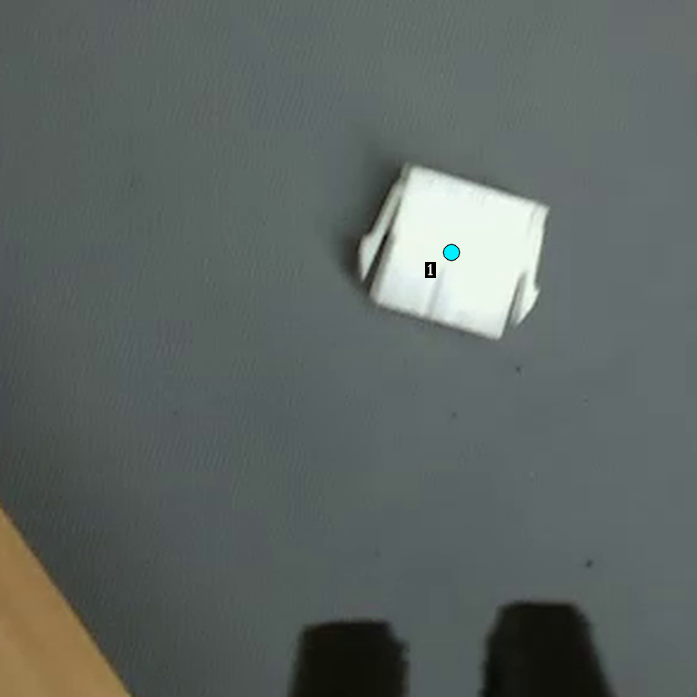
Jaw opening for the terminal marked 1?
3.0 centimeters
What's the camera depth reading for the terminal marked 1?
24.6 centimeters
